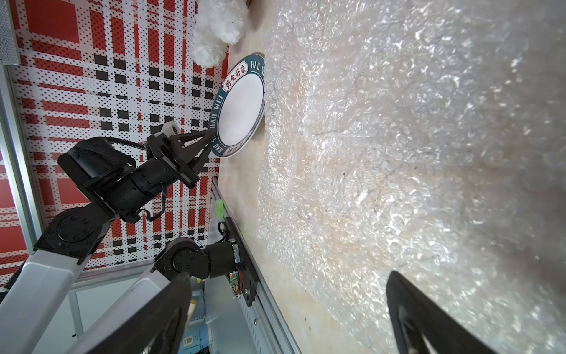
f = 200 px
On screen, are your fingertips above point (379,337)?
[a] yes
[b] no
[a]
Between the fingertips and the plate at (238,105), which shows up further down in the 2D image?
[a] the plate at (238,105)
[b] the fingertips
[b]
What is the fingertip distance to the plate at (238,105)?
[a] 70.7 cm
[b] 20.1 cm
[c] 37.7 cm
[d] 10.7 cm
[c]
